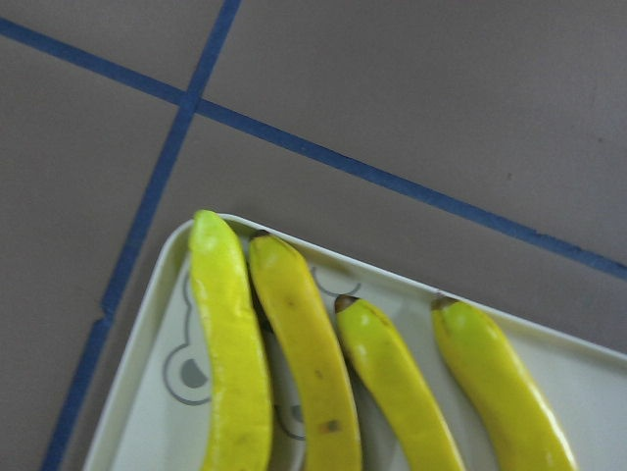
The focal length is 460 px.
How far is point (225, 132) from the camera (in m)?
0.281
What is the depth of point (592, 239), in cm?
29.9
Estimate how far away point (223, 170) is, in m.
0.279
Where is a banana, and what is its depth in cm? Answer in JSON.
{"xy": [527, 439], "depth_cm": 23.8}
